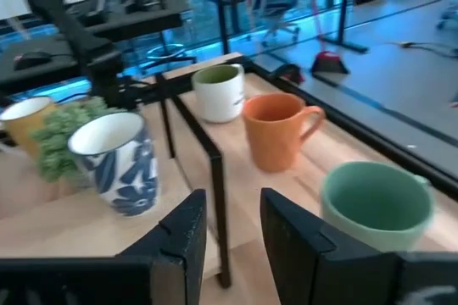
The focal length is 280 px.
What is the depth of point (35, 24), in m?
2.855
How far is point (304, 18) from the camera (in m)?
3.733
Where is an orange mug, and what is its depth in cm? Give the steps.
Position in the image: (276, 113)
Edges: (252, 157), (295, 96)
Size in pixels = √((295 - 252)² + (157 - 96)²) = 75 px
Physical size ≈ 11.2 cm
Depth = focal length · physical size / size in pixels = 280 · 11.2 / 75 = 41.8 cm
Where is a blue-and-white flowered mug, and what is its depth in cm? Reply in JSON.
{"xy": [104, 155], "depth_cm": 26.6}
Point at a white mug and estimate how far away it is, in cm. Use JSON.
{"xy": [219, 92], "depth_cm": 51.7}
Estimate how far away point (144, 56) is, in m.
3.310
